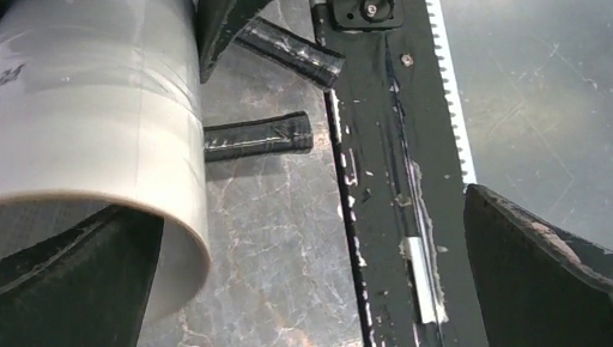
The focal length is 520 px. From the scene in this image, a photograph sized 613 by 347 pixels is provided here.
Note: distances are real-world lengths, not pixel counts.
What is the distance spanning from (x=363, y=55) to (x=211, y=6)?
0.298 meters

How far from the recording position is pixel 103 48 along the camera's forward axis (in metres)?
0.137

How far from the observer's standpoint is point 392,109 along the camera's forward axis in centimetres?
45.0

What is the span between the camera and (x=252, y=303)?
388 millimetres

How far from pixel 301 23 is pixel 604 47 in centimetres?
35.2

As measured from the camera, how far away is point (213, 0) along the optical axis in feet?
0.540

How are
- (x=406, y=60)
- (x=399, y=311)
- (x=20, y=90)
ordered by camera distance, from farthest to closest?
(x=406, y=60)
(x=399, y=311)
(x=20, y=90)

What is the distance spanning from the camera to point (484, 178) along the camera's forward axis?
0.469m

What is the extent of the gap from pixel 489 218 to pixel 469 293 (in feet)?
1.128

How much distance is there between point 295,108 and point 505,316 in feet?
1.053

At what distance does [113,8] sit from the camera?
0.485 ft

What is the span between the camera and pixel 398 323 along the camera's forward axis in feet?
1.386

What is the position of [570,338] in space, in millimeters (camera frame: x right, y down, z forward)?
(44, 27, 87)

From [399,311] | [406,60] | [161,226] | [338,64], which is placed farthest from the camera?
[406,60]

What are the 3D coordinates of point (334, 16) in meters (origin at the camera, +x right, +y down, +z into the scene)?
(0.024, -0.136, 0.438)

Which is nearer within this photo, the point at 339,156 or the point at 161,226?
the point at 161,226

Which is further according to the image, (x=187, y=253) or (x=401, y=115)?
(x=401, y=115)

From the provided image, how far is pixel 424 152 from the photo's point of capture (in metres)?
0.452

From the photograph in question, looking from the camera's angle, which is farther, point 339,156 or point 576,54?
point 576,54

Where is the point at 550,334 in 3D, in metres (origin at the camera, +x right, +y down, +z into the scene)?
(0.044, 0.029, 0.095)

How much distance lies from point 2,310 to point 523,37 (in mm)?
535

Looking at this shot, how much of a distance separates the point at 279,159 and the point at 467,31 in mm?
232

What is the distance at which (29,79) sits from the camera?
0.416 ft
